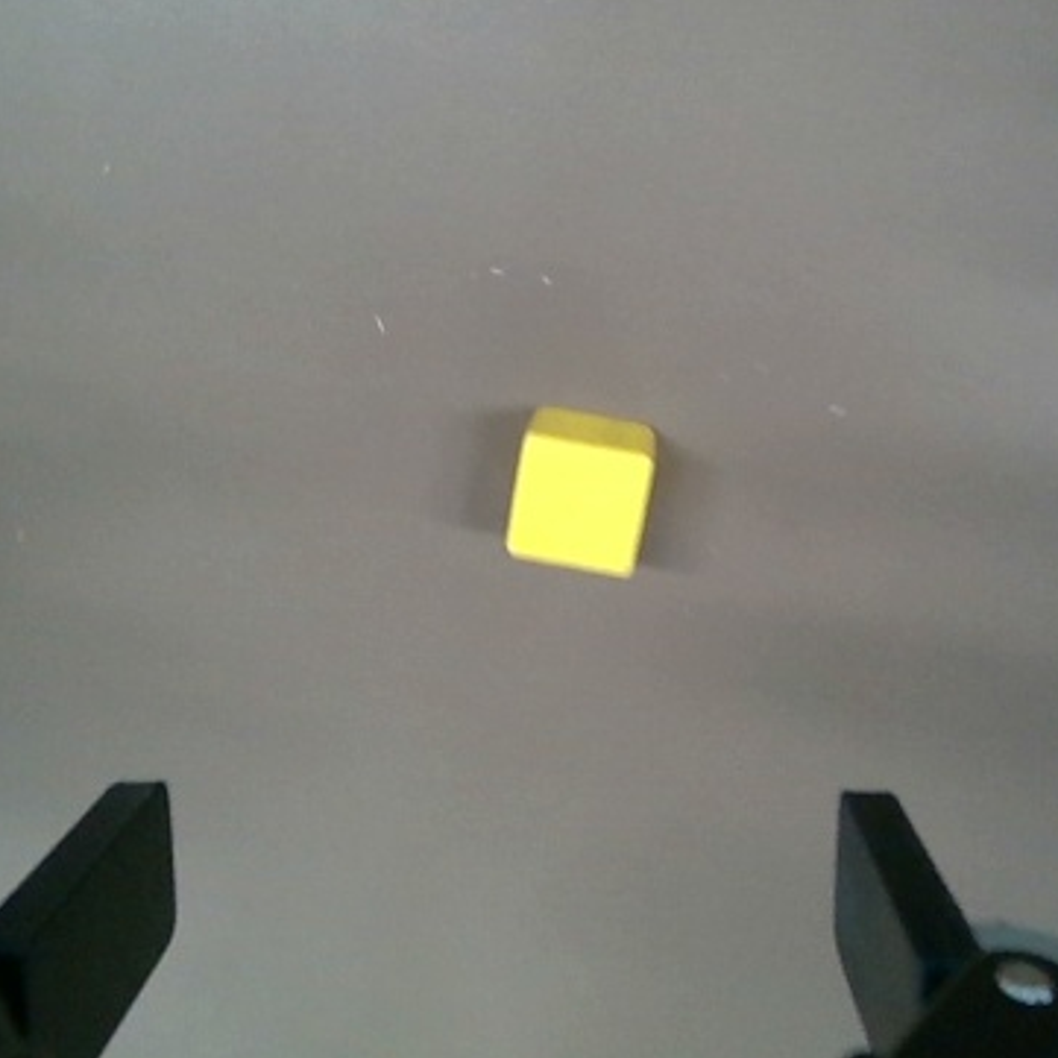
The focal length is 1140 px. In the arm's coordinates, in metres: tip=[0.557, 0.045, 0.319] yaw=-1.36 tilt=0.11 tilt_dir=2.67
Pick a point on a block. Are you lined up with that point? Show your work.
Block: at (587, 467)
Going straight down, the gripper lands at: (608, 397)
Error right in the picture ≈ -0.006 m
Error up in the picture ≈ -0.018 m
Picture right, in the arm's axes = (cos(yaw), sin(yaw)) = (cos(-1.36), sin(-1.36)) = (0.209, -0.978)
Picture up, in the arm's axes = (-sin(yaw), cos(yaw)) = (0.978, 0.209)
Move = error right × picture right + error up × picture up = -0.006 × (0.209, -0.978) + (-0.018) × (0.978, 0.209) = (-0.019, 0.002) m
Target = tip + move = (0.557, 0.045) + (-0.019, 0.002) = (0.538, 0.047) m
Distance to move = √((-0.019)² + 0.002²) = 0.019 m
Lined up (within 0.02 m)? 0.019 < 0.02, so yes
